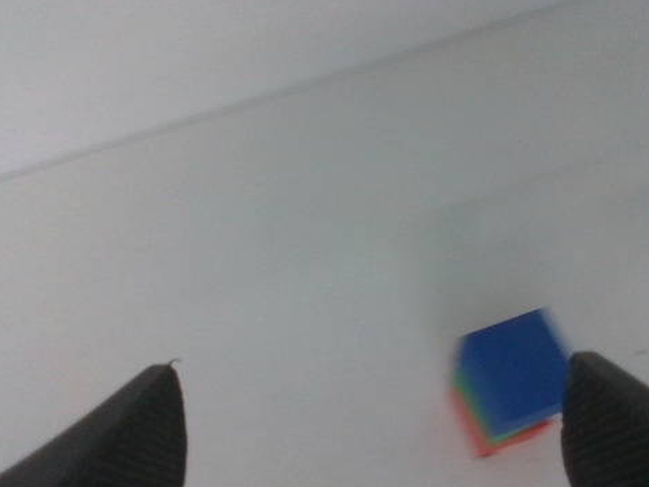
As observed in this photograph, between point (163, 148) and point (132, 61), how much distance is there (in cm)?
10.6

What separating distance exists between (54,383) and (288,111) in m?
0.313

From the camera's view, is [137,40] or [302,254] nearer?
[137,40]

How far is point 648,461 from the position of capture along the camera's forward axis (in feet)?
0.279

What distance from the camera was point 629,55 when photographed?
602 mm

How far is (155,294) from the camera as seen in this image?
1.748 feet

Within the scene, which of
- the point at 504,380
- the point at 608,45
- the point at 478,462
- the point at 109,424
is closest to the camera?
the point at 109,424

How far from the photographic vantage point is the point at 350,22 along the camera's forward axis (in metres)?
0.560

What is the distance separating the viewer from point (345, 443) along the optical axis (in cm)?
46.5

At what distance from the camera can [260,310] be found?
517 mm

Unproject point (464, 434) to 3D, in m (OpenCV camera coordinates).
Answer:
(0.103, 0.141, 0.456)

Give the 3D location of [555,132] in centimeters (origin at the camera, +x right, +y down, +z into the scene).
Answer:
(21.4, -10.3, 56.9)

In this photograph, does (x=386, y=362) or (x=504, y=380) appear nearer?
(x=504, y=380)

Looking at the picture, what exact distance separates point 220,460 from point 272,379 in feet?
0.229

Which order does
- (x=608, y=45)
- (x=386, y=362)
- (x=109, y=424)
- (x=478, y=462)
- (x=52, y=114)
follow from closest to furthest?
1. (x=109, y=424)
2. (x=478, y=462)
3. (x=386, y=362)
4. (x=52, y=114)
5. (x=608, y=45)

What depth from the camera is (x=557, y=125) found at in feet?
1.875

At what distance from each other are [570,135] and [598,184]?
5.7cm

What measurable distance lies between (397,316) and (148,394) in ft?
1.342

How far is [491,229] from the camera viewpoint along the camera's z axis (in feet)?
1.739

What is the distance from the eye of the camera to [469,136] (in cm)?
57.3

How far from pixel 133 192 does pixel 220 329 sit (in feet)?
0.524

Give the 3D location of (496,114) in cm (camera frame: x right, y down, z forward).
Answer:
(16.2, -12.2, 58.2)

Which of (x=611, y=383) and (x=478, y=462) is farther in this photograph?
(x=478, y=462)
